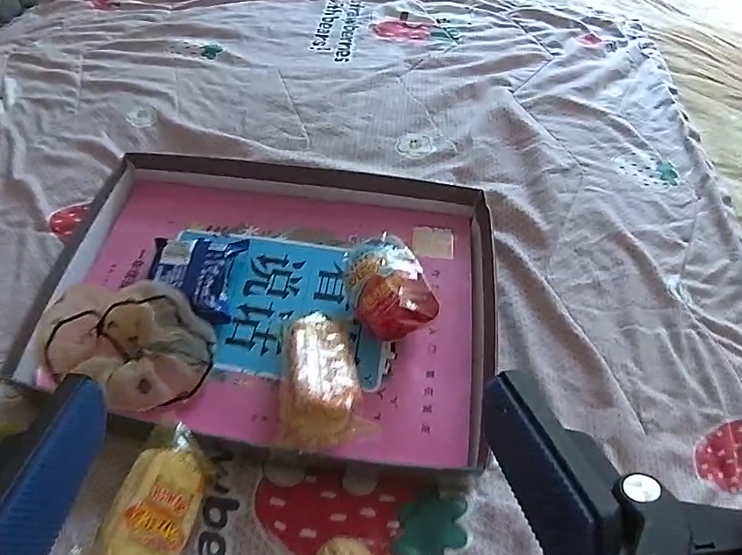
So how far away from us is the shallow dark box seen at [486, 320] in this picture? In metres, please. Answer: Around 0.336 m.
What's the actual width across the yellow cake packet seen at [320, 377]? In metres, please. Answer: Around 0.043 m.
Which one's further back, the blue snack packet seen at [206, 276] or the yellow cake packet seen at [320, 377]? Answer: The blue snack packet.
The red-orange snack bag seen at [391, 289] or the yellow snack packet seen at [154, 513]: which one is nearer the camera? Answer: The yellow snack packet.
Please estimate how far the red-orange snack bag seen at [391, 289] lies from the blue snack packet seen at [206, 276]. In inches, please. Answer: Around 4.9 in.
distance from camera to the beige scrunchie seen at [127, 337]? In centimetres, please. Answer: Around 32.0 cm.
